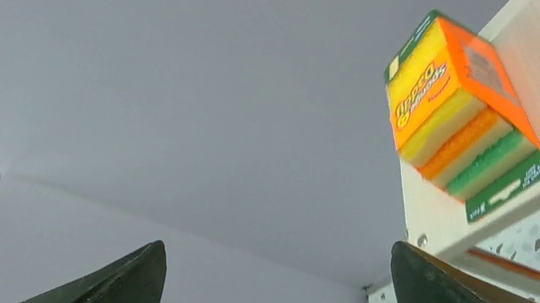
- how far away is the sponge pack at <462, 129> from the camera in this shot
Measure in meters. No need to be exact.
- 0.28 meters.
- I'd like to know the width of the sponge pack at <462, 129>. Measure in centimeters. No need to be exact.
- 11 centimeters.
